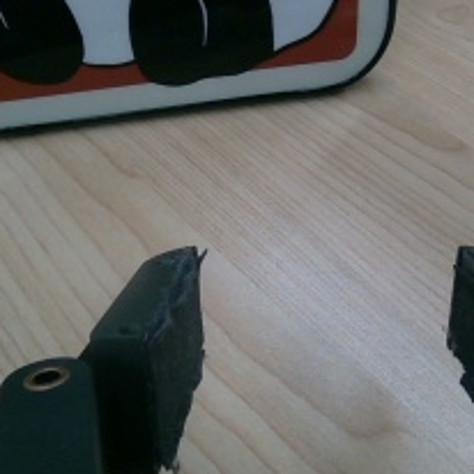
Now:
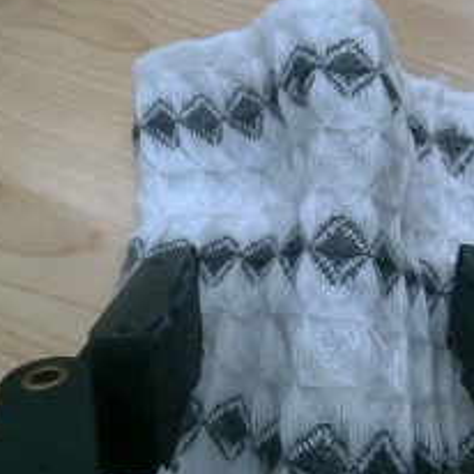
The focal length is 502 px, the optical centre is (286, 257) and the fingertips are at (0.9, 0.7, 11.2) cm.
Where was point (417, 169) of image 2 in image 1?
out of view
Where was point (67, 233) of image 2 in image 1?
out of view
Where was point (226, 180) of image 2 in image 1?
out of view
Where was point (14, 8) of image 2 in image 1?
[468, 28]
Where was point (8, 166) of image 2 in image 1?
[469, 134]
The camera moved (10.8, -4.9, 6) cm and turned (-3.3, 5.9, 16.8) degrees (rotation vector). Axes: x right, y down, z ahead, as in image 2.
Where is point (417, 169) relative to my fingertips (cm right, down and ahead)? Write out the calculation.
In image 1: out of view, so can't triangulate
Depth ≈ 10.1 cm
Right of the camera = (x - centre x) * depth / focal length = (417 - 286) * 10.1 / 502 = 2.6 cm
Down from the camera = (y - centre y) * depth / focal length = (169 - 257) * 10.1 / 502 = -1.8 cm
Offset = (right, down, depth) - fingertips = (2.6, -1.8, 10.1) - (0.9, 0.7, 11.2) = (1.7, -2.5, -1.1) cm
Between the fingers? no
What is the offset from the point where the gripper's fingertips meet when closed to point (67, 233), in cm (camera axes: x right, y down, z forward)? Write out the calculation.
In image 1: out of view, so can't triangulate
Depth ≈ 12.6 cm
Right of the camera = (x - centre x) * depth / focal length = (67 - 286) * 12.6 / 502 = -5.5 cm
Down from the camera = (y - centre y) * depth / focal length = (233 - 257) * 12.6 / 502 = -0.6 cm
Offset = (right, down, depth) - fingertips = (-5.5, -0.6, 12.6) - (0.9, 0.7, 11.2) = (-6.4, -1.3, 1.4) cm
Between the fingers? no
